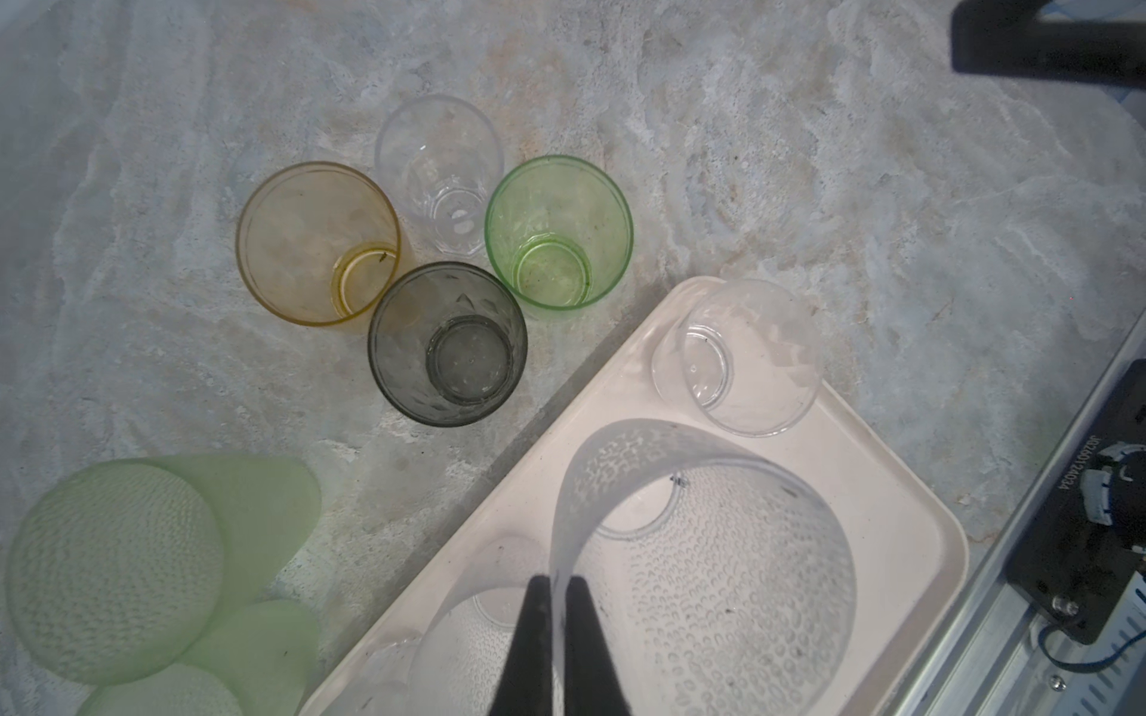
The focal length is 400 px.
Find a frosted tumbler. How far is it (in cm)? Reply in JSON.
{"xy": [738, 369], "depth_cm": 27.9}
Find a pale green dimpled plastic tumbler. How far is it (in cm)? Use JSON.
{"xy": [547, 272], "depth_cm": 27.6}
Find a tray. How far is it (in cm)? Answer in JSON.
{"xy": [905, 533], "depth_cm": 28.1}
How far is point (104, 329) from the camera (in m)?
0.249
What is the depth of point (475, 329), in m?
0.267
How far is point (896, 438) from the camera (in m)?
0.290
